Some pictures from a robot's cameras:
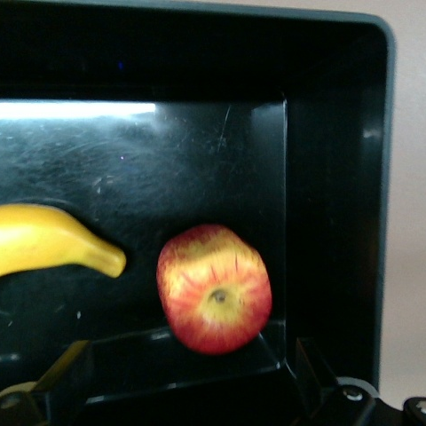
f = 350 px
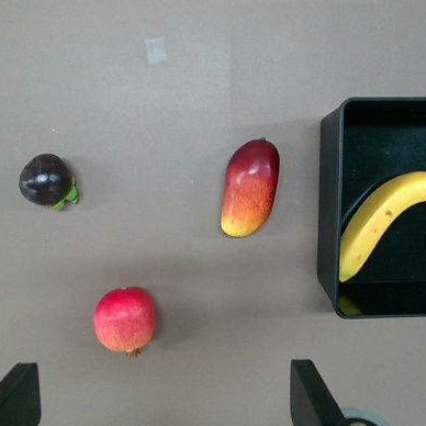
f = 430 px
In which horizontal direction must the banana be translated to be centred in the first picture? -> right
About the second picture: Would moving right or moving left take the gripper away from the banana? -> left
